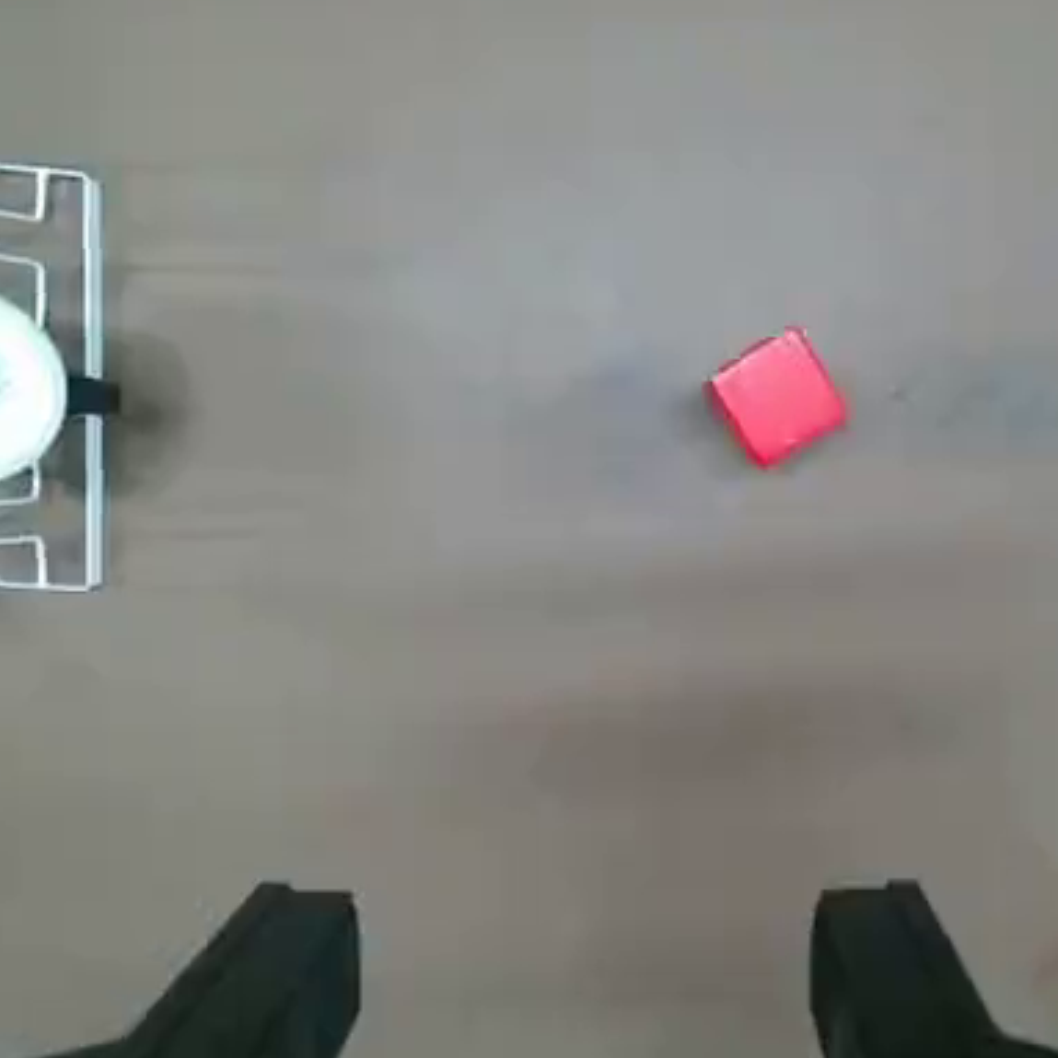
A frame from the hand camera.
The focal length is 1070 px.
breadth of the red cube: 2.1 inches
